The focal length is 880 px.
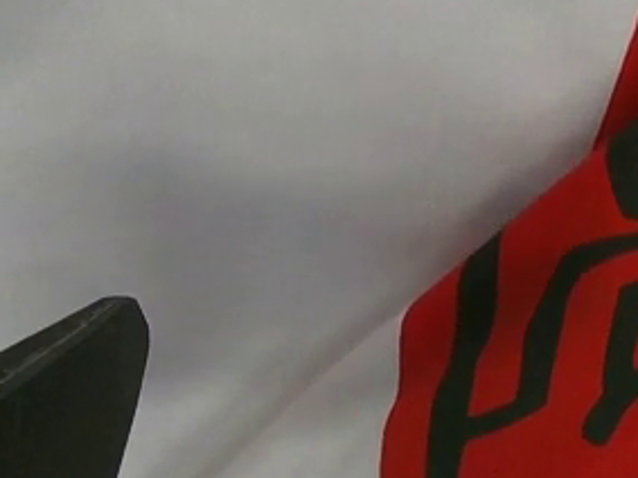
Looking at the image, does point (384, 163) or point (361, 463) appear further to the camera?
point (361, 463)

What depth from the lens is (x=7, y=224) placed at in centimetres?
16.4

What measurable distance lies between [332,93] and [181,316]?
5.1cm

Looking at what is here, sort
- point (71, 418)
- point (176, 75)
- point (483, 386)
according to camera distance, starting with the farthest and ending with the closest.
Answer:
point (483, 386), point (176, 75), point (71, 418)

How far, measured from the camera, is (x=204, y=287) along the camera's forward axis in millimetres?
172

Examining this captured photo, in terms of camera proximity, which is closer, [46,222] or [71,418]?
[71,418]

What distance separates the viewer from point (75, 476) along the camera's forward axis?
0.418 ft

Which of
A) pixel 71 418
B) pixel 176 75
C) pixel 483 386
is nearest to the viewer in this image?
pixel 71 418

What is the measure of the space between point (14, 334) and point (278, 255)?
0.050 metres

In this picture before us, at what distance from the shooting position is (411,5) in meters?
0.156

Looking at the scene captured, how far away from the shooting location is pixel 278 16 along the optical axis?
15.5 cm

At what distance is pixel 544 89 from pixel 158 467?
10.7 centimetres

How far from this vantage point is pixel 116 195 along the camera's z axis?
0.164m

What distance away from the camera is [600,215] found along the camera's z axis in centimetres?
16.7

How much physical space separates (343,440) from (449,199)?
0.183 ft

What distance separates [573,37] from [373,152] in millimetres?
44

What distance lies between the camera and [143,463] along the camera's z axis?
7.25 inches

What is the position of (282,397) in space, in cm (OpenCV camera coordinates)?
(-0.7, 3.2, 18.2)

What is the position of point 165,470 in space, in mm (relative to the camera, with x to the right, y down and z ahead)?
(-30, 46, 185)

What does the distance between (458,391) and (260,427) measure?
41 mm

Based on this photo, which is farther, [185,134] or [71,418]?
[185,134]

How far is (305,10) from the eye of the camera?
155 millimetres

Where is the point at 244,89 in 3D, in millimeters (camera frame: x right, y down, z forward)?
(-13, -27, 159)
